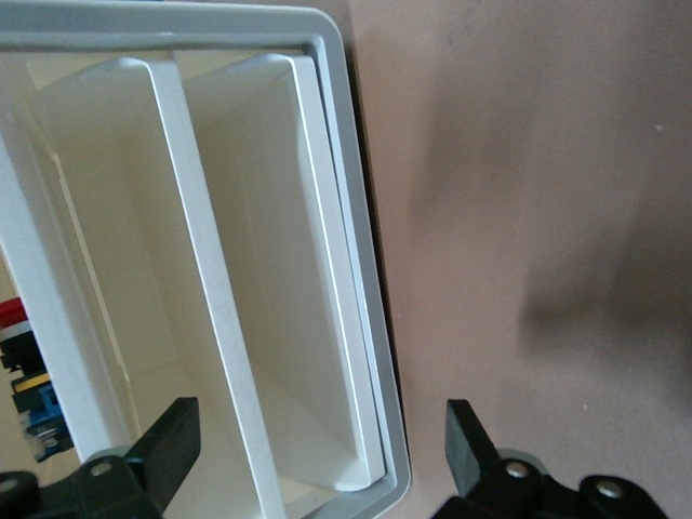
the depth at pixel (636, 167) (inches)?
It's 4.5 in away.

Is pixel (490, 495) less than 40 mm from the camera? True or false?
false

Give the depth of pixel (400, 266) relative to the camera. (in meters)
0.222 m, roughly.

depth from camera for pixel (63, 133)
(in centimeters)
30.8 cm from the camera.

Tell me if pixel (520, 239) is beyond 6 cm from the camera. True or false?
true

